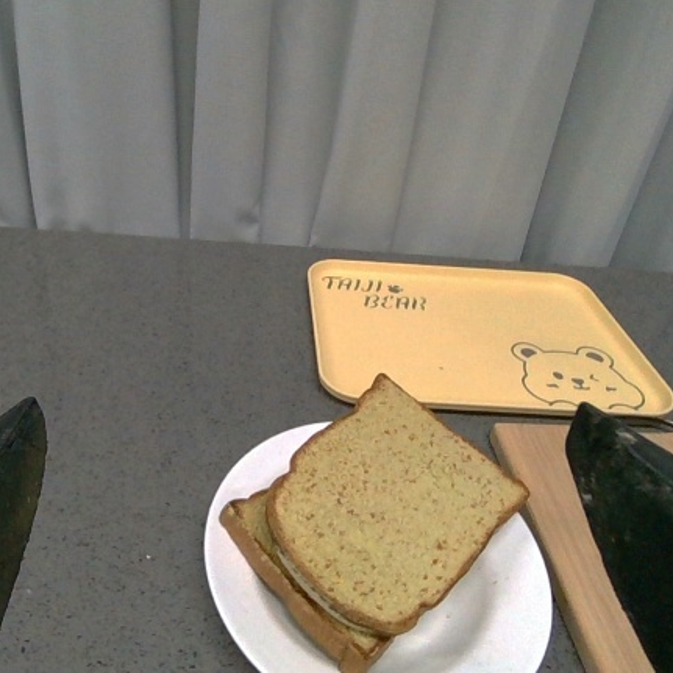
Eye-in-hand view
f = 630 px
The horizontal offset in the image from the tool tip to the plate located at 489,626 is 4.9 in right.
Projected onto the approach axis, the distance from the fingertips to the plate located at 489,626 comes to 5.0 in.
